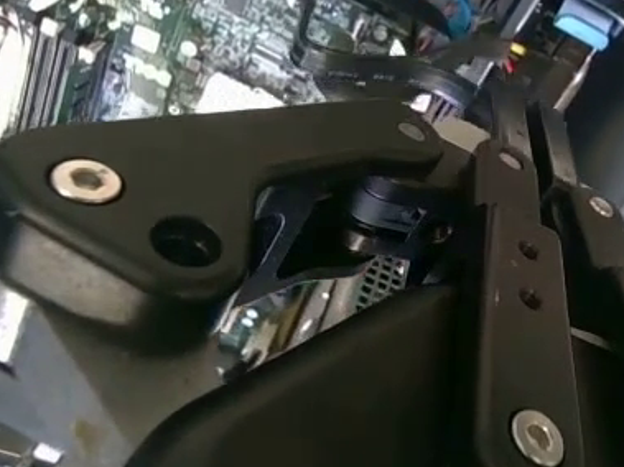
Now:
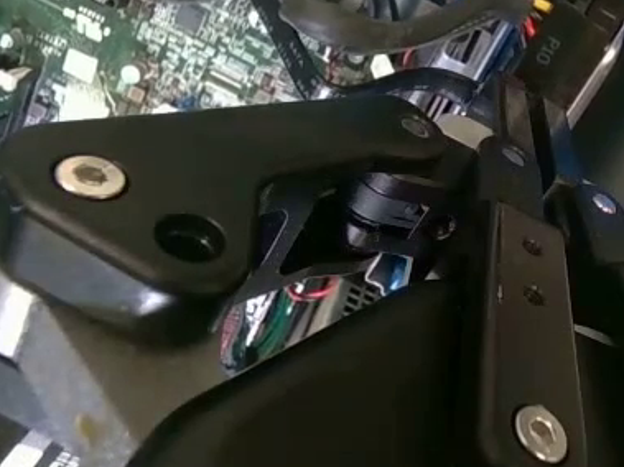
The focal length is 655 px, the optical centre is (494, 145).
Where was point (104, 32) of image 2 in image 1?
[164, 10]
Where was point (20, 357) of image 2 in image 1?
on the gripper
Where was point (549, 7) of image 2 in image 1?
[523, 51]
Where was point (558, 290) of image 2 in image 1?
on the gripper
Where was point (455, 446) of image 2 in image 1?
on the gripper
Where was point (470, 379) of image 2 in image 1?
on the gripper
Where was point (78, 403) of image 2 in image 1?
on the gripper
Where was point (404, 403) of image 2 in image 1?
on the gripper
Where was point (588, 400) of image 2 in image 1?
on the gripper
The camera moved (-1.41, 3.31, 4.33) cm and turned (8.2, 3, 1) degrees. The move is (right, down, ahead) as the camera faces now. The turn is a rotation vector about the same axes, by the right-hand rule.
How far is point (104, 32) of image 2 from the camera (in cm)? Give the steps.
Same point in image 1: (164, 10)
Lens distortion: small
With the camera's turn undone = (164, 10) rotated by (-8.2, -3, -1) degrees = (125, 109)
Parallax in y = 109 - 32 = 77 px
Pixels from centre = 109 - 145 = -36 px
Depth = (focal length × move down - pixels from centre × move ahead) / parallax = (655 × 3.31 - (-36) × 4.33) / 77 = (2168.05 - (-155.88)) / 77 = 2323.93 / 77 = 30.2 cm
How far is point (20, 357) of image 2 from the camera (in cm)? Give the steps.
Same point in image 1: it moves with the camera, so can't triangulate
Depth ≈ 6.9 cm
